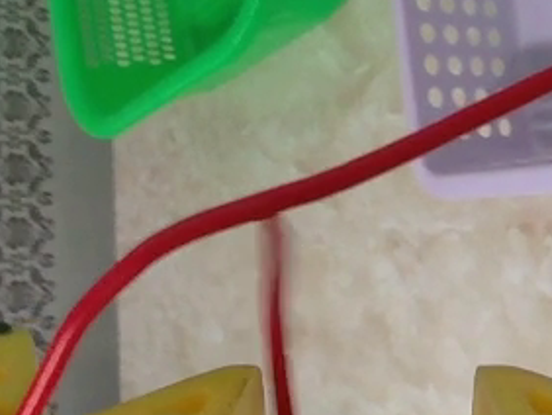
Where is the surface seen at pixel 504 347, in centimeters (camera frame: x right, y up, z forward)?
(12.0, -7.3, 40.4)

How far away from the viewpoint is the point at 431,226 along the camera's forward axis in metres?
0.436

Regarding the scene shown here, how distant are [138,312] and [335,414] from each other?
269 millimetres

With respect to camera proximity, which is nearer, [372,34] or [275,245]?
[372,34]

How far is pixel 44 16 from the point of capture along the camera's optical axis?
0.767 metres

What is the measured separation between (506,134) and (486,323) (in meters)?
0.109

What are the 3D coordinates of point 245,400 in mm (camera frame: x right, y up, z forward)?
(-3, -21, 87)

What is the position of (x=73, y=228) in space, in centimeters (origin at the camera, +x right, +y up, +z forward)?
(-19.9, -1.8, 79.9)

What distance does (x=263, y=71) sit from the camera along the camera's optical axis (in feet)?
1.804

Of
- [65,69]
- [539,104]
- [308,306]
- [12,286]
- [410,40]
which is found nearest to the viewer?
[410,40]

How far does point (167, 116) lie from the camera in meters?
0.664

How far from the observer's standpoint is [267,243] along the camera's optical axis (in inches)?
22.14

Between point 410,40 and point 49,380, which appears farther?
point 410,40

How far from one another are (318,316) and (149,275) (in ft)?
0.754

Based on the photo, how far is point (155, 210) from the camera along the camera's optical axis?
0.690 m

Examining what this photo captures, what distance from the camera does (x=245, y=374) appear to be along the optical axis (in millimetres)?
90

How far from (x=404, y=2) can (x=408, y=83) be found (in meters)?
0.036

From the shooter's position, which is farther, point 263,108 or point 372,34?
point 263,108

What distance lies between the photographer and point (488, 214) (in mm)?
403

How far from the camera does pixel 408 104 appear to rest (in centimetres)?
33.1

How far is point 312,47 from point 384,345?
0.643 feet

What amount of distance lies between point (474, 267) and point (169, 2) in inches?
13.66

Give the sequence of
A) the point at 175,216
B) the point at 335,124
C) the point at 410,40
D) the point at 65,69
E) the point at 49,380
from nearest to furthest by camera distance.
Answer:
the point at 49,380, the point at 410,40, the point at 335,124, the point at 65,69, the point at 175,216
